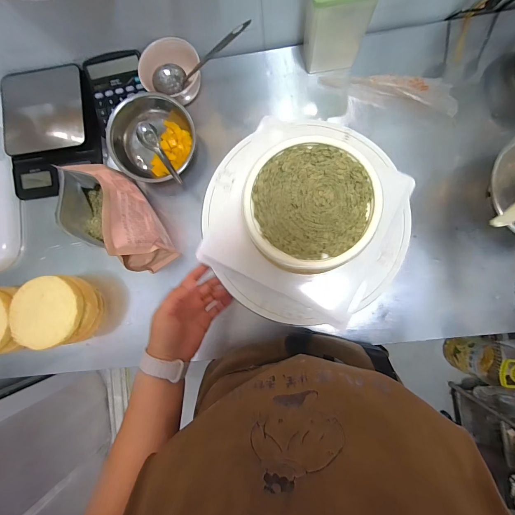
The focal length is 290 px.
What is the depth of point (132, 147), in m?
0.507
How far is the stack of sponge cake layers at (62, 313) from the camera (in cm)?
54.0
